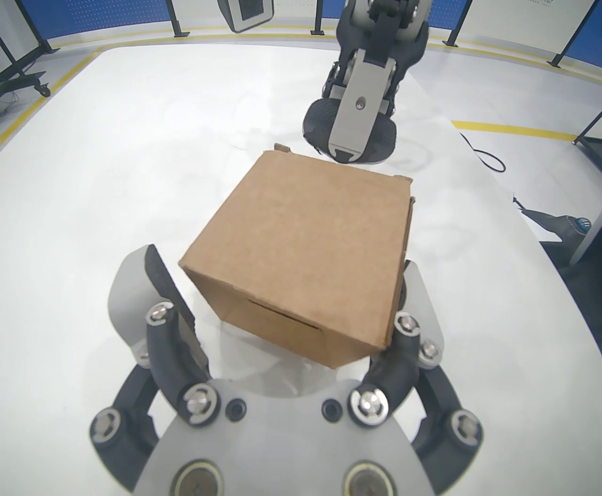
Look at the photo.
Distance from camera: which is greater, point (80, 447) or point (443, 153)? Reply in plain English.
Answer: From the camera's viewpoint, the farther of point (80, 447) and point (443, 153) is point (443, 153).
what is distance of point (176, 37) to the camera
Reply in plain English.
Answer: From the viewpoint of this photo, point (176, 37) is 85.3 inches away.
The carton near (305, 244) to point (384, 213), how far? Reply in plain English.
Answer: Going straight from the carton near (305, 244) to point (384, 213) covers 1.7 inches.
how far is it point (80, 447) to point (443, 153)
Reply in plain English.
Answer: The distance from point (80, 447) to point (443, 153) is 16.7 inches.
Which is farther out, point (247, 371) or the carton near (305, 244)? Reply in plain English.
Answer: Looking at point (247, 371) and the carton near (305, 244), the one further back is point (247, 371).
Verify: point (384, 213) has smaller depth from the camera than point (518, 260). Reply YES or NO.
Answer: YES
